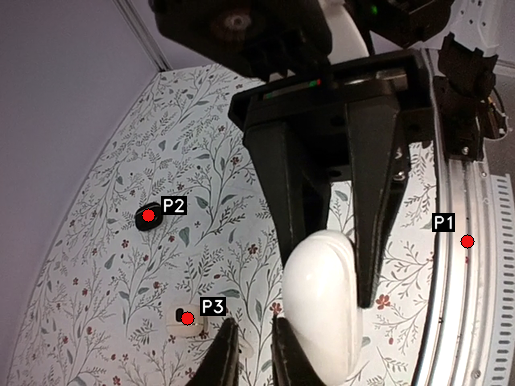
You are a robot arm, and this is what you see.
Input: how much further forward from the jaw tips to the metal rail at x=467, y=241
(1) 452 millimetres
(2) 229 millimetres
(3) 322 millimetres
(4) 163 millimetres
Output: (4) 163 millimetres
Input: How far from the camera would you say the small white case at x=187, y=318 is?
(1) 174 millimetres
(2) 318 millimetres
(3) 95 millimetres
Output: (2) 318 millimetres
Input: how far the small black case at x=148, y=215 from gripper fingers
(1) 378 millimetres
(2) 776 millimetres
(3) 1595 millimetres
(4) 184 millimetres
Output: (1) 378 millimetres
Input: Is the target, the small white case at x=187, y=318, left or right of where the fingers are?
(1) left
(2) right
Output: (1) left
